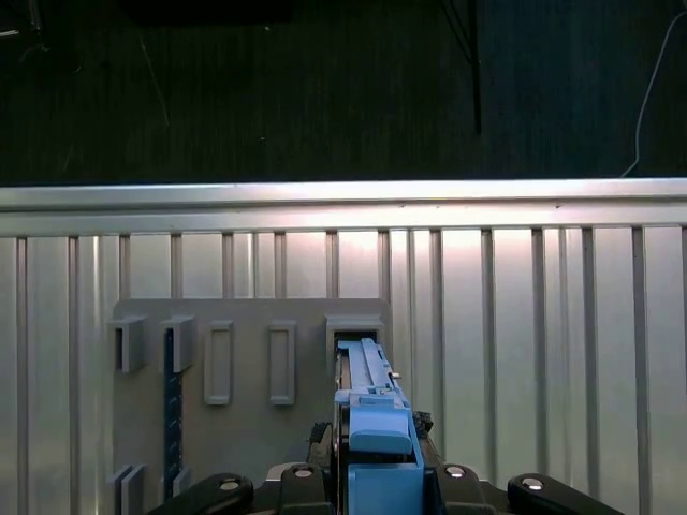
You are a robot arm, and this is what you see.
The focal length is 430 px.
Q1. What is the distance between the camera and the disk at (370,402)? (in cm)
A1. 13.7

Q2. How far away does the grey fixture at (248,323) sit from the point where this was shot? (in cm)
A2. 31.4

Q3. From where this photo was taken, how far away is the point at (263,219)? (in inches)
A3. 12.8

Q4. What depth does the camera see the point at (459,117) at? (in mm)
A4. 1141

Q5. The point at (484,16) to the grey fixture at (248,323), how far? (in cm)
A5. 120.1

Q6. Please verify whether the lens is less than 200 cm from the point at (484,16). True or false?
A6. True

